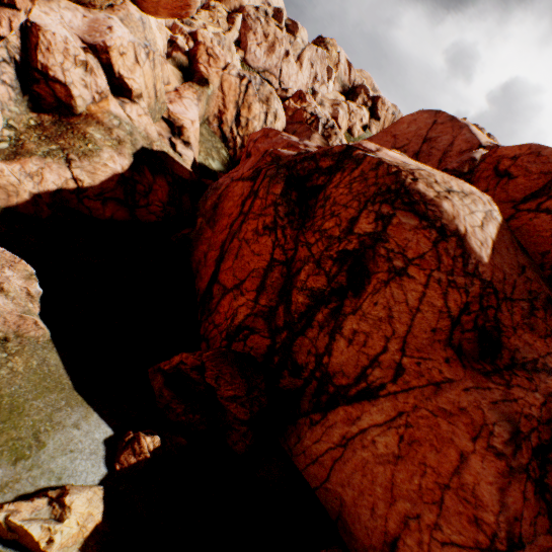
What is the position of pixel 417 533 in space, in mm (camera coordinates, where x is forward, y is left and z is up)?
(10151, -4611, -8373)

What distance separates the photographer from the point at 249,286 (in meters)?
14.1

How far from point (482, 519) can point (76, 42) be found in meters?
28.1

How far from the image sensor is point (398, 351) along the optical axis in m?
12.0

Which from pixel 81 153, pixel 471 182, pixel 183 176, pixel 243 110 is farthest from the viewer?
pixel 243 110

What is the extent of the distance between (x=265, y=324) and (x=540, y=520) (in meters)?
11.0

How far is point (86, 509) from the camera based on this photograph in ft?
26.2

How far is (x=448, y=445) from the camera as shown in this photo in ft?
34.8

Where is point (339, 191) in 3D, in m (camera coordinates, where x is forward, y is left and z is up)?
(13.97, -2.72, 3.55)

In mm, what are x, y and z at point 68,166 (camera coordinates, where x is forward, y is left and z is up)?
(17176, 10810, 5662)

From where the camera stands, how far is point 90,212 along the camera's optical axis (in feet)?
58.2

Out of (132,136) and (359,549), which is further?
(132,136)

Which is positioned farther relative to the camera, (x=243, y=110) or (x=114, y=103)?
(x=243, y=110)

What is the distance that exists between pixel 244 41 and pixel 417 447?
5112cm

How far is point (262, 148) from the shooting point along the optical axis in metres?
20.5

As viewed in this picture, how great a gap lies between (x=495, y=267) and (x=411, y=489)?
827 cm

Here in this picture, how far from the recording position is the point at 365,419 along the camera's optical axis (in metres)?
12.0

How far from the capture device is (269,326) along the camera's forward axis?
13.7 meters

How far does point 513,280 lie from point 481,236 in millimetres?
1914

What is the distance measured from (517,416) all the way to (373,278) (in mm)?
6577

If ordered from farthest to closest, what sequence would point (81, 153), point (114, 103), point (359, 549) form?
1. point (114, 103)
2. point (81, 153)
3. point (359, 549)

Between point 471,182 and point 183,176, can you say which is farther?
point 183,176

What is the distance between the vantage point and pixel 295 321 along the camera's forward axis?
1316 centimetres
